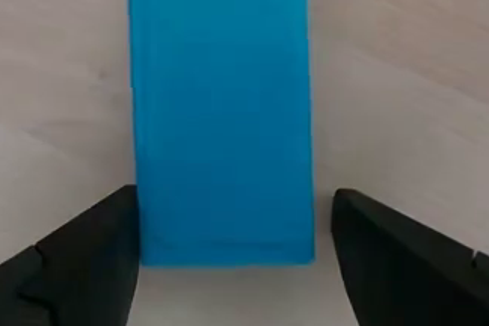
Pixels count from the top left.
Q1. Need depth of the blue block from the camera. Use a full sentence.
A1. The blue block lies at roughly 9.0 cm from the camera.

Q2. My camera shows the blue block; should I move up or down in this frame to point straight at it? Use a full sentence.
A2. From the wrist cam's viewpoint, getting the tool on the blue block means going up.

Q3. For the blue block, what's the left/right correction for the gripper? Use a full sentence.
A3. Centering the tool tip on the blue block calls for a sideways translation of 0.5 cm to the left.

